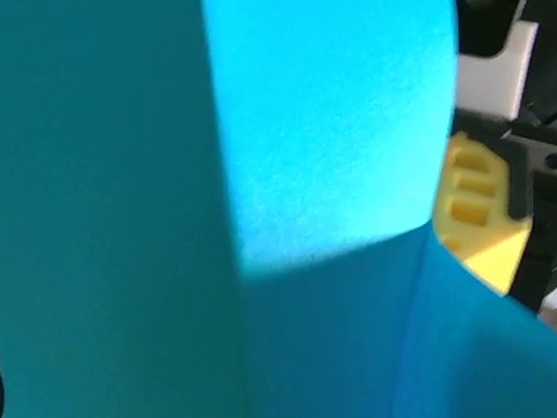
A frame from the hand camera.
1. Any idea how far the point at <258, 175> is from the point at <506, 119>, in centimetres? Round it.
15
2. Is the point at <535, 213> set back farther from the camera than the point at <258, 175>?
yep
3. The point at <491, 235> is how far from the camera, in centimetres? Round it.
15
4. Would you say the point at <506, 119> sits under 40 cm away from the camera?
yep
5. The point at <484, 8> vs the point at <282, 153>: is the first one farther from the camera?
yep
